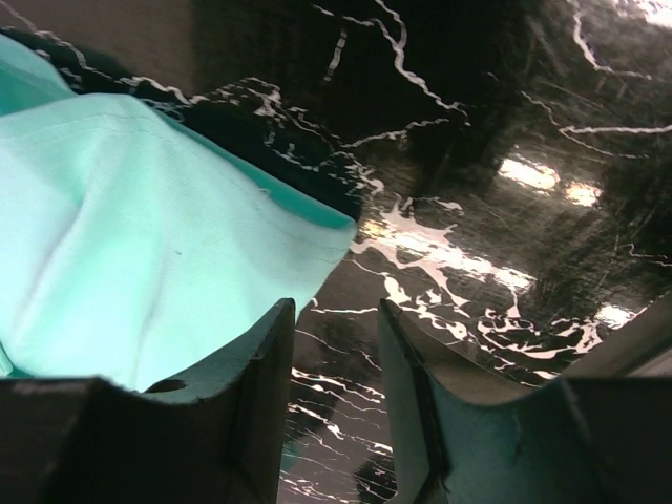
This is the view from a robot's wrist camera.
Would you need to slide right to line up with the teal cloth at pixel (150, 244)? Reply YES or NO.
Answer: NO
What is the forward (approach-axis) distance from the jaw tips to the teal cloth? Measure in metres. Roughly is fine. Digits only.
Answer: 0.05
